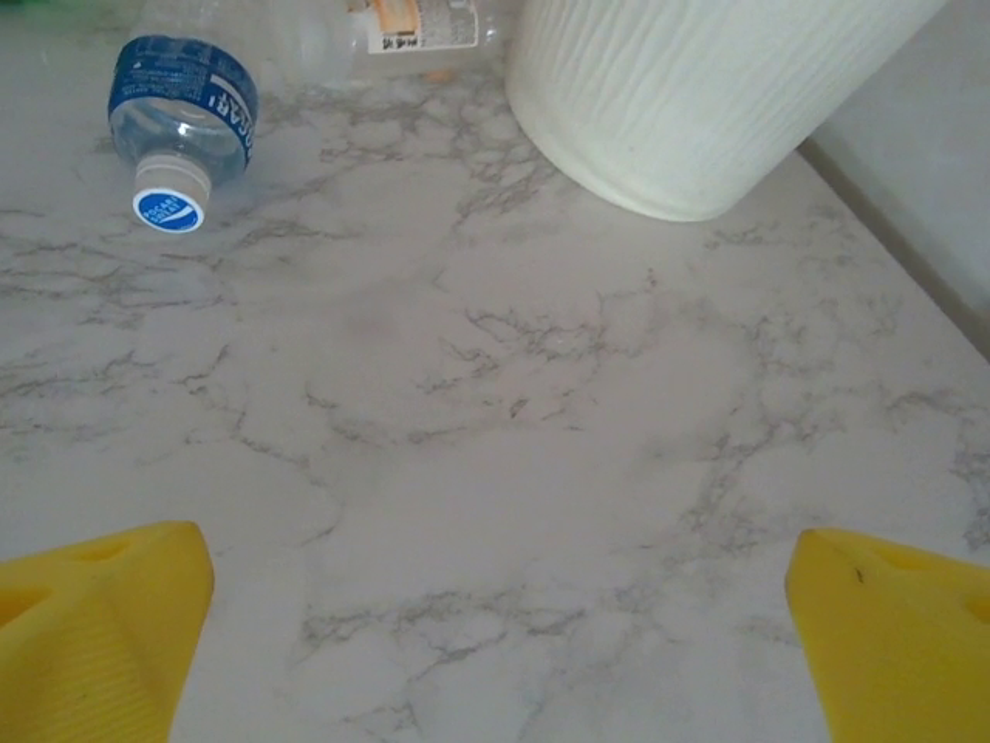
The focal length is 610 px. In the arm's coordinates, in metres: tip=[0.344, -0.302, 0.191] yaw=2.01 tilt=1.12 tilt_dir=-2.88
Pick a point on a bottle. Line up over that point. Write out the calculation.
Bottle: pixel (183, 93)
Going straight down, the gripper lands at: (347, 672)
Error right in the image ≈ -0.115 m
Error up in the image ≈ 0.225 m
Image right, in the arm's axes = (cos(yaw), sin(yaw)) = (cos(2.01), sin(2.01)) = (-0.425, 0.905)
Image up, in the arm's axes = (-sin(yaw), cos(yaw)) = (-0.905, -0.425)
Move = error right × image right + error up × image up = -0.115 × (-0.425, 0.905) + 0.225 × (-0.905, -0.425) = (-0.155, -0.200) m
New position = tip + move = (0.344, -0.302) + (-0.155, -0.200) = (0.189, -0.502) m
Length of the move = √((-0.155)² + (-0.200)²) = 0.253 m
Lined up to begin with (within 0.02 m)? 0.253 ≥ 0.02, so no
